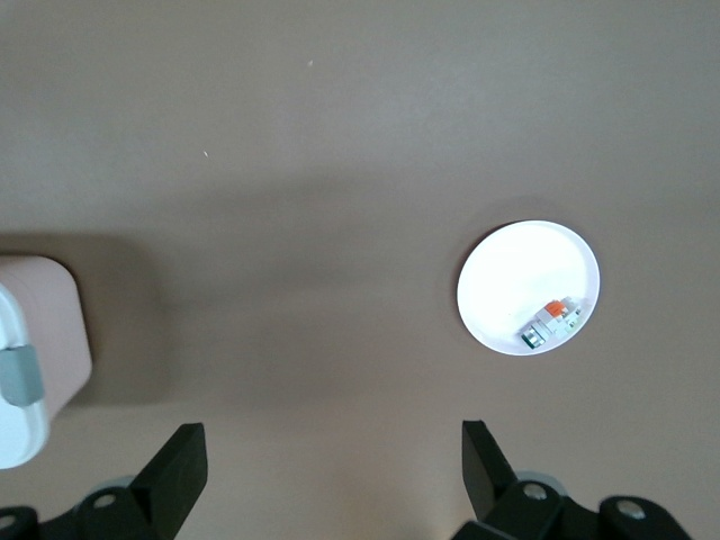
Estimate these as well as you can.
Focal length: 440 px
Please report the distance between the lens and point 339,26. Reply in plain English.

Point 339,26 sits about 19.6 in away.

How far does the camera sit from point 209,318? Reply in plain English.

Point 209,318 sits about 23.5 in away.

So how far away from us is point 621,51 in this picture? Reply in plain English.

Depth: 19.8 in.

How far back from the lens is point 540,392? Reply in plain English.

Depth: 24.8 in.

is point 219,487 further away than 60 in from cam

Nope.

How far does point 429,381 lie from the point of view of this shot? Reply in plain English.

The camera is 24.6 in from point 429,381.

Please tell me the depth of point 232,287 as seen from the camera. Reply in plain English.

It's about 23.0 in away.

